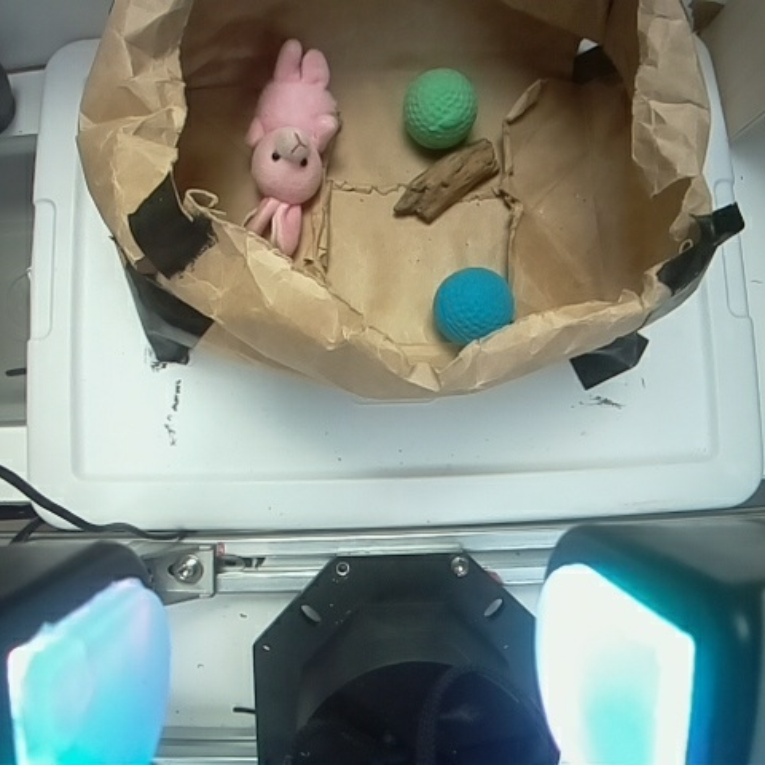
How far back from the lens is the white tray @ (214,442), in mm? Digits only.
289
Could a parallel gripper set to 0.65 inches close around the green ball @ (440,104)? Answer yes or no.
no
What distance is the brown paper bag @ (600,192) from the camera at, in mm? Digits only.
291
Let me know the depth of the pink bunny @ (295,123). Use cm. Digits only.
26.9
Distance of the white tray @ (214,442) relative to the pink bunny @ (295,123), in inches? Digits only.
6.9
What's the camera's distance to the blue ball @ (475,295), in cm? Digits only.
25.6
